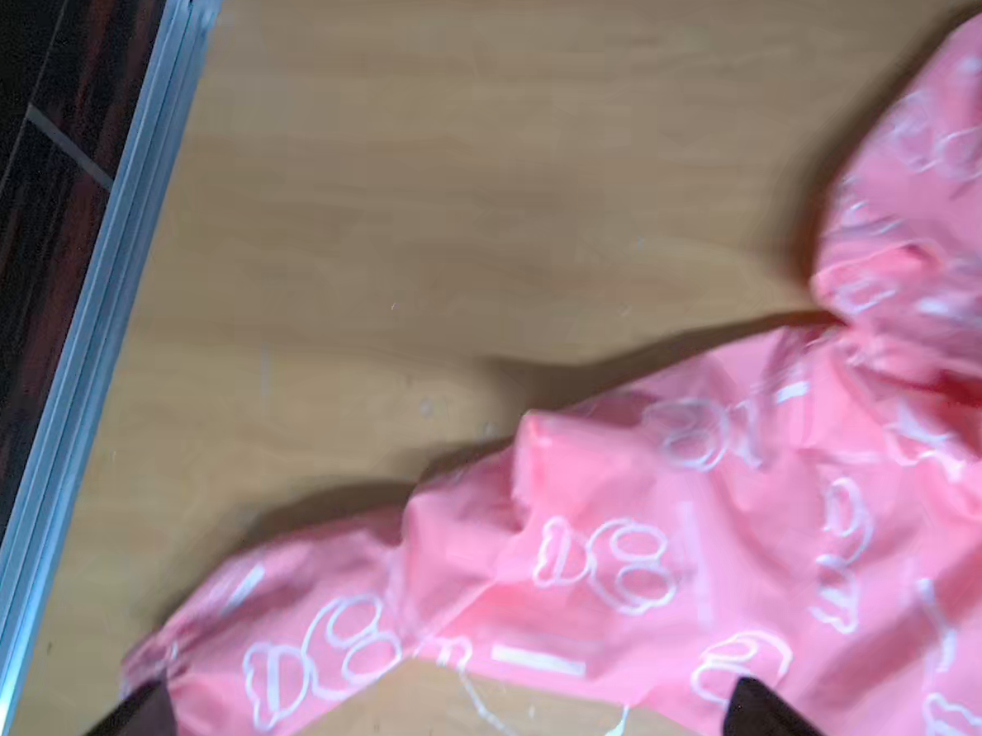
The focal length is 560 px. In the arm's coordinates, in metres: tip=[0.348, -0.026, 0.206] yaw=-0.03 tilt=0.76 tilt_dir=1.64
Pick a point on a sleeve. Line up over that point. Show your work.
Sleeve: at (400, 596)
Spot straight below the gripper: (462, 609)
Offset right in the picture ≈ -0.031 m
Offset up in the picture ≈ 0.005 m
Picture right, in the arm's axes = (cos(yaw), sin(yaw)) = (cos(-0.03), sin(-0.03)) = (1.000, -0.030)
Picture up, in the arm's axes = (-sin(yaw), cos(yaw)) = (0.030, 1.000)
Move = offset right × picture right + offset up × picture up = -0.031 × (1.000, -0.030) + 0.005 × (0.030, 1.000) = (-0.031, 0.006) m
New position = tip + move = (0.348, -0.026) + (-0.031, 0.006) = (0.317, -0.020) m
Distance to move = √((-0.031)² + 0.006²) = 0.032 m
Already lined up (within 0.02 m)? 0.032 ≥ 0.02, so no
